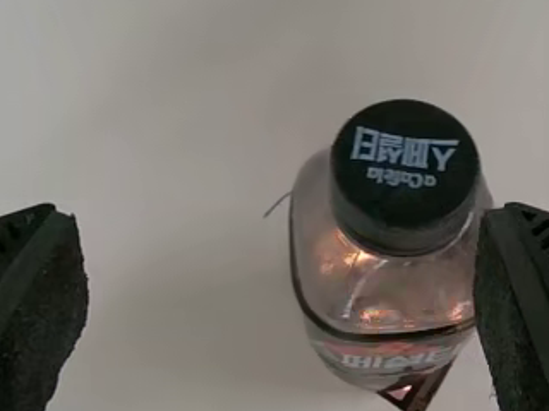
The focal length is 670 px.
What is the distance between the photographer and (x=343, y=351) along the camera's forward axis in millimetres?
221

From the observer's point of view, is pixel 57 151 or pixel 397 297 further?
pixel 57 151

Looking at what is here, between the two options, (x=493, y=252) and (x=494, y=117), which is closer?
(x=493, y=252)

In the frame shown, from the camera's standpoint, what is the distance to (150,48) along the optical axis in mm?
400

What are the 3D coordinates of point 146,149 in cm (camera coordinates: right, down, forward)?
(-6.9, -3.1, 37.2)

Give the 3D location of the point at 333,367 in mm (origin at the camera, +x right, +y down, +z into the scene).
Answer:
(24, 65, 273)

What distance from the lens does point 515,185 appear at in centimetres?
34.1

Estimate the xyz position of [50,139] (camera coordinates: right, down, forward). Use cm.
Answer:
(-12.4, -3.7, 38.1)

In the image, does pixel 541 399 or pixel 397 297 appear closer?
pixel 541 399

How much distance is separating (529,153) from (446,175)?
8.04 inches

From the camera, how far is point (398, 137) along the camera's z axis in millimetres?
172

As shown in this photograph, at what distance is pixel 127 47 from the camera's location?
0.402 meters

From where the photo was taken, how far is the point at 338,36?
39.1 cm

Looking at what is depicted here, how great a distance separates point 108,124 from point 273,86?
0.311ft

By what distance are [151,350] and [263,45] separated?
0.184m

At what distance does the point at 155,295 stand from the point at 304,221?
15.6 centimetres

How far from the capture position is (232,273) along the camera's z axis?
338 millimetres

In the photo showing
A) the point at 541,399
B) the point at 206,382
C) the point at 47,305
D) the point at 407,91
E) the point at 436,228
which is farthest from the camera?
the point at 407,91

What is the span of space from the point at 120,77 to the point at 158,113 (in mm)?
35

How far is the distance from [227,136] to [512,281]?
284 millimetres

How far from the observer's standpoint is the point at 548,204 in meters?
0.335

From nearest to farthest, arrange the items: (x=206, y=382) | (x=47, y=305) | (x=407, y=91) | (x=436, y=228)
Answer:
1. (x=47, y=305)
2. (x=436, y=228)
3. (x=206, y=382)
4. (x=407, y=91)

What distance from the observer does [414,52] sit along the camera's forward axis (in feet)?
1.250
